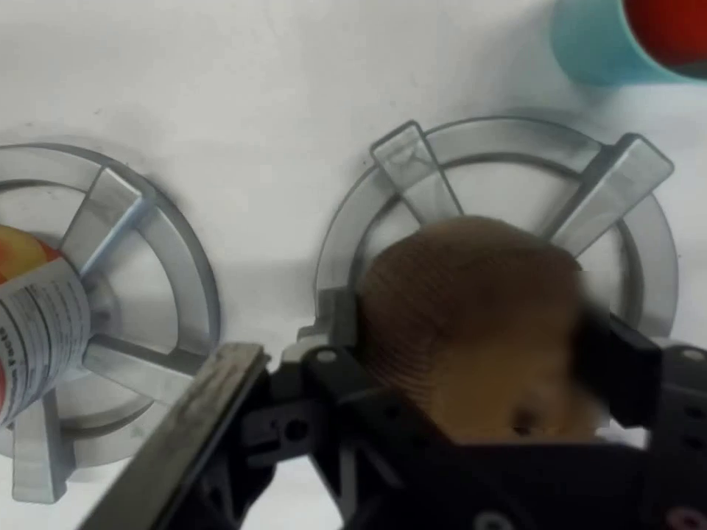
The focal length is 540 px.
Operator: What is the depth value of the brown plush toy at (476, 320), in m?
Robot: 0.136 meters.
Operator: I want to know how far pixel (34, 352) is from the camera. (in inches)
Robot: 6.6 inches.
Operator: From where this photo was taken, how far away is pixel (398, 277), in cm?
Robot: 15.0 centimeters.
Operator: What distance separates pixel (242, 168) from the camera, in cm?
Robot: 21.1 centimeters.
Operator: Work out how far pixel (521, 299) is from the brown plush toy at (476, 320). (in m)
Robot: 0.014 meters.
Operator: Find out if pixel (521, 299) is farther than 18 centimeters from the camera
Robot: No.
